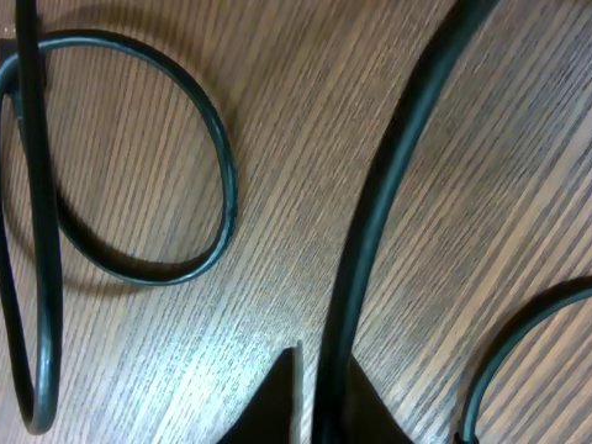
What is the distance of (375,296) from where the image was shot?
149 millimetres

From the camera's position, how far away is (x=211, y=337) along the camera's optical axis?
0.171m

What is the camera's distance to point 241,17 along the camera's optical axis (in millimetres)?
137

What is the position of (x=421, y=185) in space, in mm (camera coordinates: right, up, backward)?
(43, 12, -135)

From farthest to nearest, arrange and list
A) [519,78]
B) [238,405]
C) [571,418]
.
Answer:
[238,405]
[571,418]
[519,78]

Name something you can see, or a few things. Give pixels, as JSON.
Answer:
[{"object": "cables", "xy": [378, 210]}]

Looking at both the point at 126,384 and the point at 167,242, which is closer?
the point at 167,242

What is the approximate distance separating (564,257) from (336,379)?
0.098 m

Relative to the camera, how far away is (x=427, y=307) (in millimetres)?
145

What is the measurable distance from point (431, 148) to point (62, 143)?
0.146 m

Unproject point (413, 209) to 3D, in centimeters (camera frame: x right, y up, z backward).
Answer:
(4.1, 0.5, -13.7)

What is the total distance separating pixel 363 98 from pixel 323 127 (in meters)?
0.017

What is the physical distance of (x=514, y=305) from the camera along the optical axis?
0.136 metres

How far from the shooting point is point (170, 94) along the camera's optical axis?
0.151m

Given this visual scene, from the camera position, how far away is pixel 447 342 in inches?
5.75

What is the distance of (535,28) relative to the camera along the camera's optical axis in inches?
4.55

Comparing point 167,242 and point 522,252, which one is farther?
point 167,242

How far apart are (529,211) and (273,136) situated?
9.1 cm
